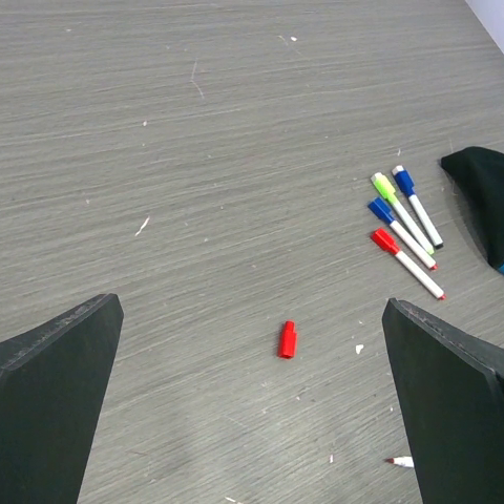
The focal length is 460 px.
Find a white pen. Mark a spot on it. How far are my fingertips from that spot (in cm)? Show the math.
Where the fingertips would meet: pixel (249, 309), depth ≈ 14.9 cm
White pen: pixel (385, 188), depth ≈ 53.2 cm
Ahead = object depth − fingertip depth = 53.2 − 14.9 = 38.3 cm
Right of the fingertips ≈ 15.3 cm
Down from the fingertips ≈ -9.6 cm
Distance = √(ahead² + right² + down²) = √(38.3² + 15.3² + (-9.6)²) = 42.3 cm
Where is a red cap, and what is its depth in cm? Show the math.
Pixel: (289, 336)
Edges: (286, 358), (290, 320)
Size in pixels = √((290 − 286)² + (358 − 320)²) = 38 px
Real size ≈ 3.5 cm
Depth = focal length × real size / size in pixels = 460 × 3.5 / 38 = 42.4 cm
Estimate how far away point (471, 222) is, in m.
0.566
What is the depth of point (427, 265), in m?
0.509
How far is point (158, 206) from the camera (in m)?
0.445
